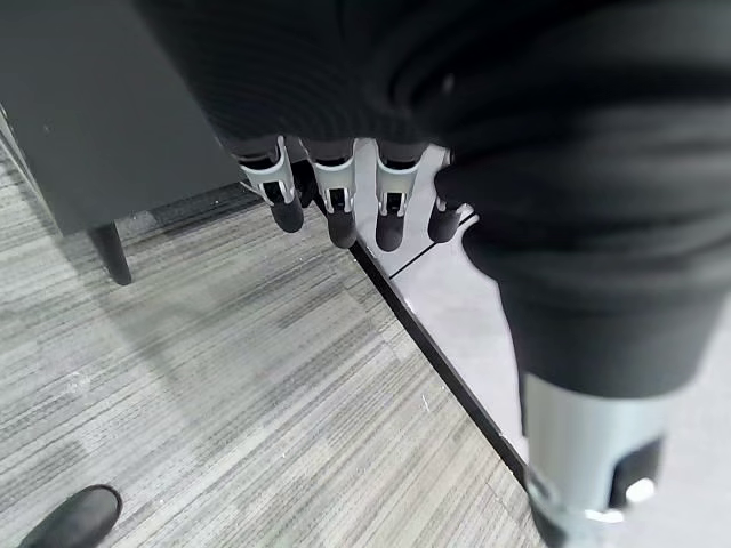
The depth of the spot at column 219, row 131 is 8.9 centimetres.
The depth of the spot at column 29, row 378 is 46.5 centimetres.
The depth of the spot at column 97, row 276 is 53.9 centimetres.
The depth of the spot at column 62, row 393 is 47.9 centimetres.
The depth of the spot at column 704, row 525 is 53.4 centimetres.
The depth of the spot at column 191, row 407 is 55.6 centimetres.
